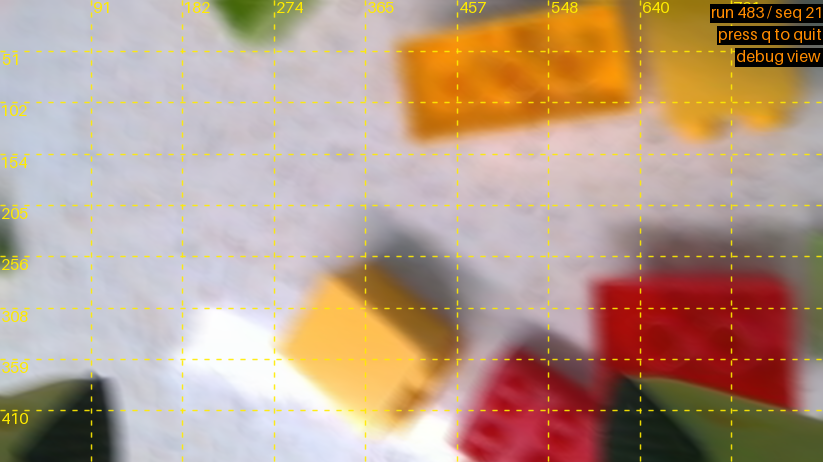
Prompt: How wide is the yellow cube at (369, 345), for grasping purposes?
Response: Around 45 mm, I'd say.

